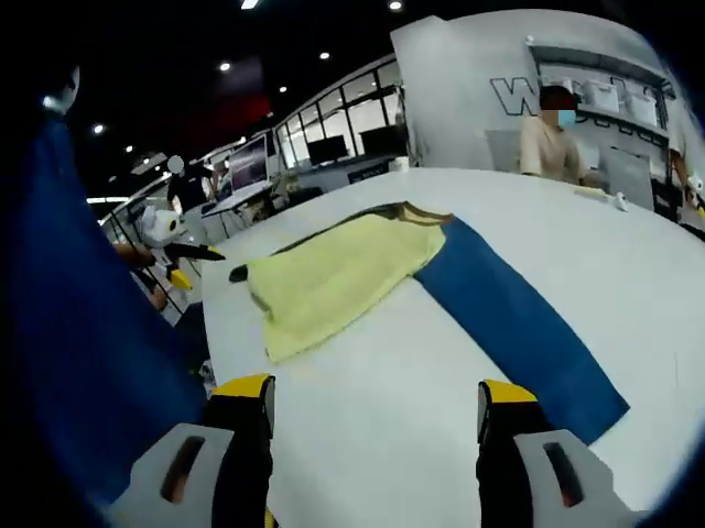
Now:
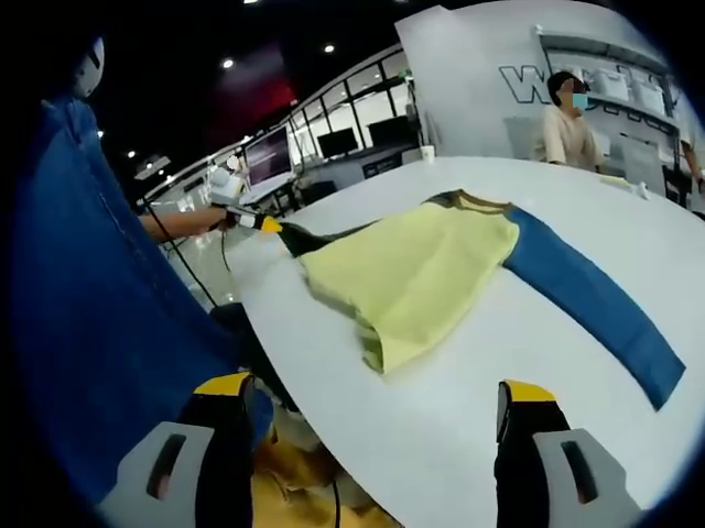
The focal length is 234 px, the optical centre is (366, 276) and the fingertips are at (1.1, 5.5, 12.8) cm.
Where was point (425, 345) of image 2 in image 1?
[306, 342]
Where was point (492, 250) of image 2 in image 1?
[408, 261]
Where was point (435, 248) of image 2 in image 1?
[356, 258]
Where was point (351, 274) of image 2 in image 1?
[278, 279]
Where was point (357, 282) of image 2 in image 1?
[279, 286]
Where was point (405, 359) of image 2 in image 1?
[292, 352]
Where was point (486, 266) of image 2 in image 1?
[393, 277]
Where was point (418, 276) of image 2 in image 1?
[328, 284]
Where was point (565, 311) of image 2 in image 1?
[458, 324]
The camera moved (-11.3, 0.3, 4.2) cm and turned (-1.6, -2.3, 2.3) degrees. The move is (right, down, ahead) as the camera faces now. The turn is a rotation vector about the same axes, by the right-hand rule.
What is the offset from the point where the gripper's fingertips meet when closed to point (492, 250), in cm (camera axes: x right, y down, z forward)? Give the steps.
In image 1: (408, 261)
Lens distortion: too large to triangulate
Estimated depth ≈ 30.4 cm
Right of the camera ≈ 18.3 cm
Down from the camera ≈ -3.8 cm
Offset = (right, down, depth) - fingertips = (18.3, -3.8, 30.4) - (1.1, 5.5, 12.8) = (17.2, -9.3, 17.6) cm
Between the fingers? no
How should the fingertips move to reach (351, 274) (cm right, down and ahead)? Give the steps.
In image 1: (278, 279)
Lens distortion: too large to triangulate
Estimated depth ≈ 36.3 cm
Right of the camera = (x - centre x) × depth / focal length = (351 - 366) × 36.3 / 234 = -2.3 cm
Down from the camera = (y - centre y) × depth / focal length = (274 - 276) × 36.3 / 234 = -0.3 cm
Offset = (right, down, depth) - fingertips = (-2.3, -0.3, 36.3) - (1.1, 5.5, 12.8) = (-3.4, -5.8, 23.5) cm
Between the fingers? no
